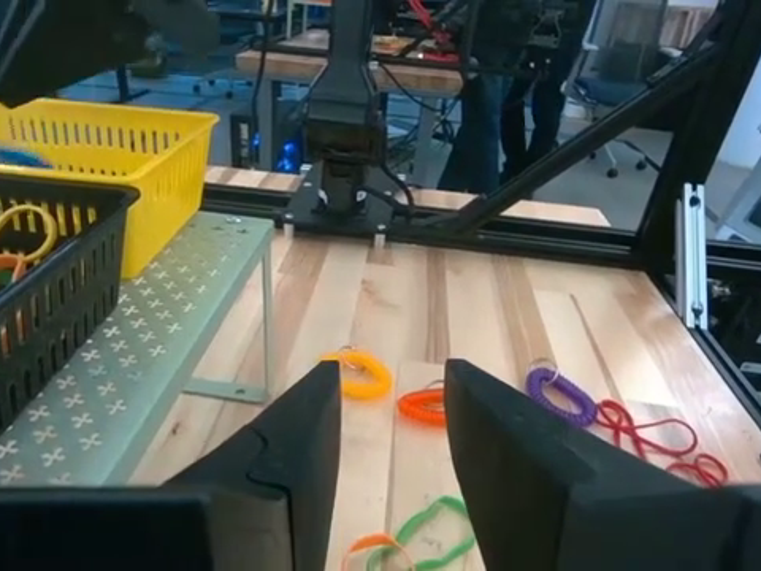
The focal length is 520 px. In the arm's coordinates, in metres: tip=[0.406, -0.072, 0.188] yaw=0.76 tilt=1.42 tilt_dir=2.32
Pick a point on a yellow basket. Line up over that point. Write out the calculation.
Yellow basket: at (137, 148)
Where the gripper would land: below the image
Gap right in the image ≈ -0.142 m
Gap up in the image ≈ 0.230 m
Image right, in the arm's axes = (cos(yaw), sin(yaw)) = (cos(0.76), sin(0.76)) = (0.725, 0.689)
Image up, in the arm's axes = (-sin(yaw), cos(yaw)) = (-0.689, 0.725)
Move = gap right × image right + gap up × image up = -0.142 × (0.725, 0.689) + 0.230 × (-0.689, 0.725) = (-0.261, 0.069) m
Target = tip + move = (0.406, -0.072) + (-0.261, 0.069) = (0.145, -0.003) m
Length of the move = √((-0.261)² + 0.069²) = 0.270 m
Lined up before moving (within 0.02 m)? 0.270 ≥ 0.02, so no
